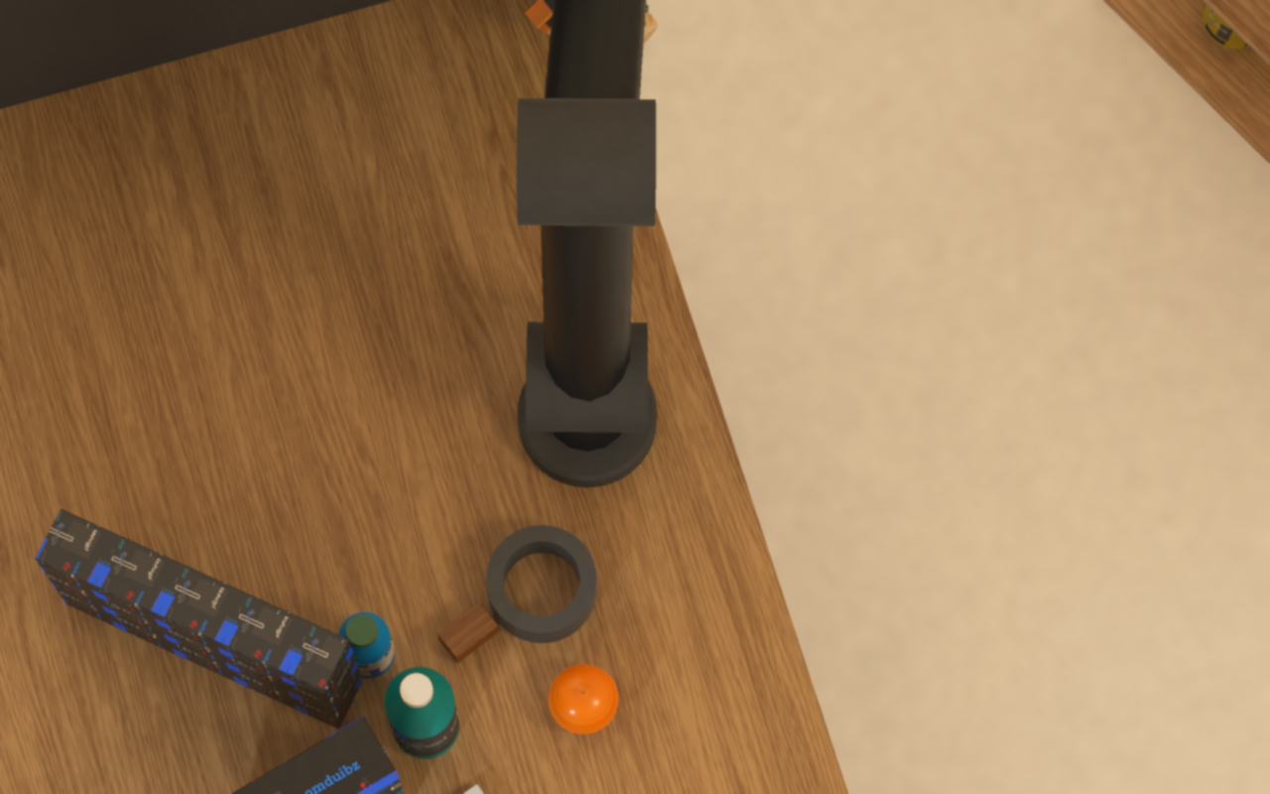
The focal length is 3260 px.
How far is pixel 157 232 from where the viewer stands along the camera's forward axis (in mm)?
3353

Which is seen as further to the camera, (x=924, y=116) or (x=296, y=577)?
(x=924, y=116)

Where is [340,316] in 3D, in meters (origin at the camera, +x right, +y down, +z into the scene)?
(-0.301, -0.083, 3.329)

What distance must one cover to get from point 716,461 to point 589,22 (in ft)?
2.04

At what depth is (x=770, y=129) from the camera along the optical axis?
14.053ft

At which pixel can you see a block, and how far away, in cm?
(467, 632), 320.5 cm

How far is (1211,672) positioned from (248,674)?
4.759ft

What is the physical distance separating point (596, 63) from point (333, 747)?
0.69 metres

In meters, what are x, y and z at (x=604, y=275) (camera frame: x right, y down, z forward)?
(-0.027, -0.107, 2.868)

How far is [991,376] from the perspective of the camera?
13.746ft

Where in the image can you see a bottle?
[369, 643]

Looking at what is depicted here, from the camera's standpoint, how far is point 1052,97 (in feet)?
14.11

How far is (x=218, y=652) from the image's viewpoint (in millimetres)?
3090

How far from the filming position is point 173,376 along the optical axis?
10.854ft

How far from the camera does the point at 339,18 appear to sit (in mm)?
3423

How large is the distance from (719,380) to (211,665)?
116.2 cm

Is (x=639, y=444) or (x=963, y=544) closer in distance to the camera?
(x=639, y=444)

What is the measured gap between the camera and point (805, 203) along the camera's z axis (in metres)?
4.25

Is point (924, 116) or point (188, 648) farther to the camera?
point (924, 116)
